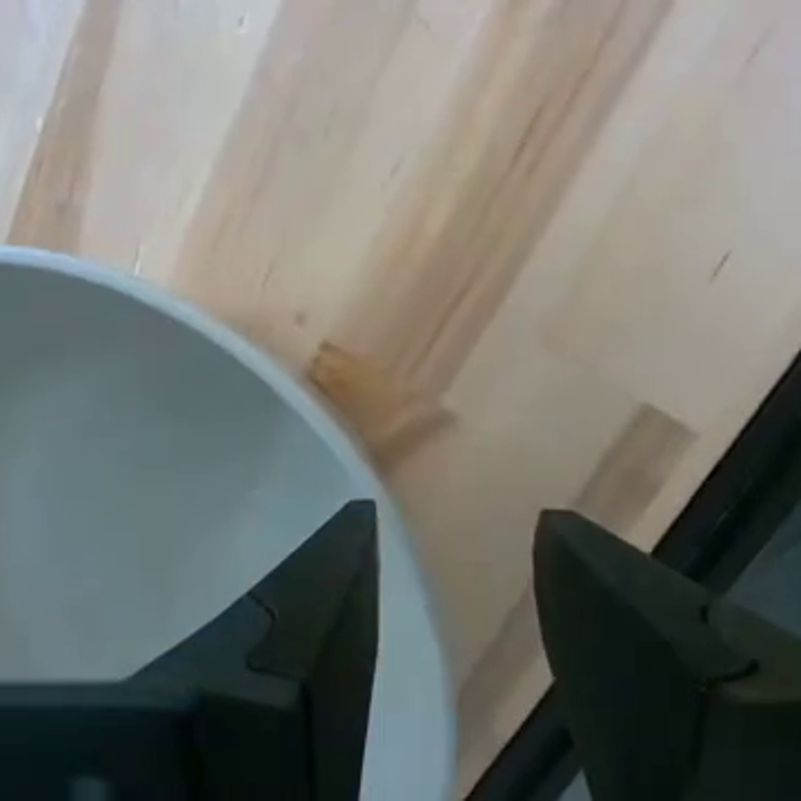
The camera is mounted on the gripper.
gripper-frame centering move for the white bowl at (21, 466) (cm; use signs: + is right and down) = (-11.8, 3.2)
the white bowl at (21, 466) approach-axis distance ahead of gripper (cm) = 9.4
